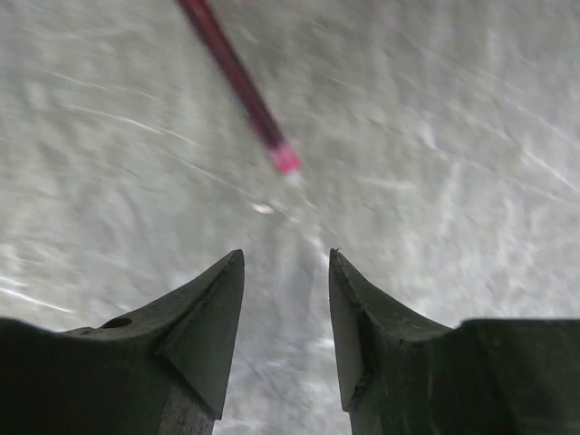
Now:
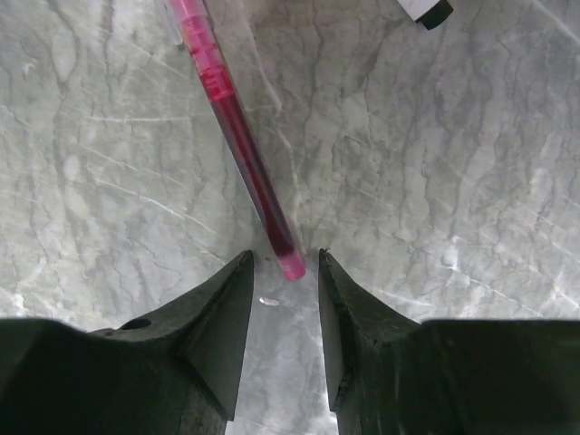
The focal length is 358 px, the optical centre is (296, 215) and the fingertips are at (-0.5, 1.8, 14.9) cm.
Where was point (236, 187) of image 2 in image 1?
[209, 91]
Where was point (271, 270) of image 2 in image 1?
[259, 175]
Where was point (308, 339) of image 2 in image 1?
[307, 242]
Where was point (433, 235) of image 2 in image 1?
[406, 115]
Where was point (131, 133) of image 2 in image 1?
[93, 49]
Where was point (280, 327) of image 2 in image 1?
[278, 233]
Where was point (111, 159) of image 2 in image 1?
[77, 82]
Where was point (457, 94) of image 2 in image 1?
out of view
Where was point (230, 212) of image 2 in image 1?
[208, 120]
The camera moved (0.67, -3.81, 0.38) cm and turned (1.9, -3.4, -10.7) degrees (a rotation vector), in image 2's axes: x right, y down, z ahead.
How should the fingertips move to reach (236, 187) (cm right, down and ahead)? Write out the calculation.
Same point in image 1: (209, 91)
Lens distortion: small
Without the rotation = (209, 91) rotated by (-1.9, 3.4, 10.7) degrees = (255, 94)
Disparity in y = 94 - 187 = -93 px
Pixels from centre = 94 - 215 = -121 px
Depth = (focal length * move down - pixels from centre * move ahead) / disparity = (358 * (-3.81) - (-121) * 0.38) / (-93) = (-1363.98 - (-45.98)) / (-93) = -1318 / (-93) = 14.2 cm
Right of the camera = (x - centre x) * depth / focal length = (236 - 296) * 14.2 / 358 = -2.4 cm
Down from the camera = (y - centre y) * depth / focal length = (187 - 215) * 14.2 / 358 = -1.1 cm
Offset = (right, down, depth) - fingertips = (-2.4, -1.1, 14.2) - (-0.5, 1.8, 14.9) = (-1.9, -2.9, -0.7) cm
Between the fingers? no
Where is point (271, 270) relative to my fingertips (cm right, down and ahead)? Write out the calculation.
Same point in image 1: (259, 175)
Lens distortion: small
Without the rotation = (259, 175) rotated by (-1.9, 3.4, 10.7) degrees = (287, 183)
Disparity in y = 183 - 270 = -87 px
Pixels from centre = 183 - 215 = -32 px
Depth = (focal length * move down - pixels from centre * move ahead) / disparity = (358 * (-3.81) - (-32) * 0.38) / (-87) = (-1363.98 - (-12.16)) / (-87) = -1351.82 / (-87) = 15.5 cm
Right of the camera = (x - centre x) * depth / focal length = (271 - 296) * 15.5 / 358 = -1.1 cm
Down from the camera = (y - centre y) * depth / focal length = (270 - 215) * 15.5 / 358 = 2.4 cm
Offset = (right, down, depth) - fingertips = (-1.1, 2.4, 15.5) - (-0.5, 1.8, 14.9) = (-0.6, 0.6, 0.6) cm
Between the fingers? yes
